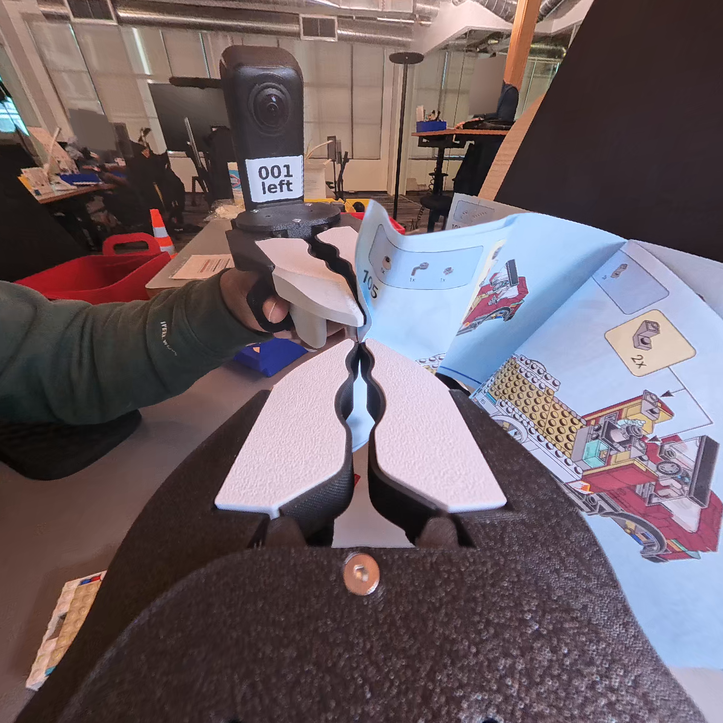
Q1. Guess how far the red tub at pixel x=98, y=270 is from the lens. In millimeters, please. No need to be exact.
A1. approx. 1029 mm

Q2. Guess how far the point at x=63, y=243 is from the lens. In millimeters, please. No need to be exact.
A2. approx. 1004 mm

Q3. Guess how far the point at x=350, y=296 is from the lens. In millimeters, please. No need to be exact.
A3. approx. 139 mm

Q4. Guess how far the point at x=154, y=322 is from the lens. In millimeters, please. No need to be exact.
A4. approx. 320 mm

